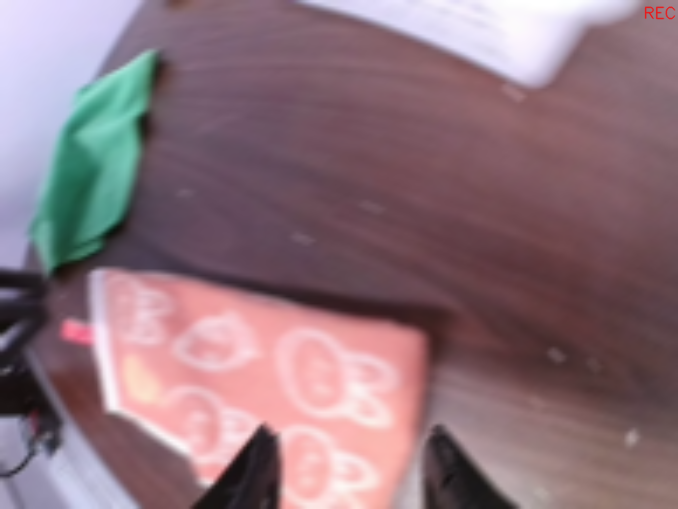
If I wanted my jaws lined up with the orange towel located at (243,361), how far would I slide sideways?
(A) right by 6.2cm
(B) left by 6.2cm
B
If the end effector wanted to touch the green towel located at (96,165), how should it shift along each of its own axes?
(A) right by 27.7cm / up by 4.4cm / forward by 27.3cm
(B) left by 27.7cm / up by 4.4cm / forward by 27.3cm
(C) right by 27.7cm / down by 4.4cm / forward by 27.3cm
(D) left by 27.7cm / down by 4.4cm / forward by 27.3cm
B
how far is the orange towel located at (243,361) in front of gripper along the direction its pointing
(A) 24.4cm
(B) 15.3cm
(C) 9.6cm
C
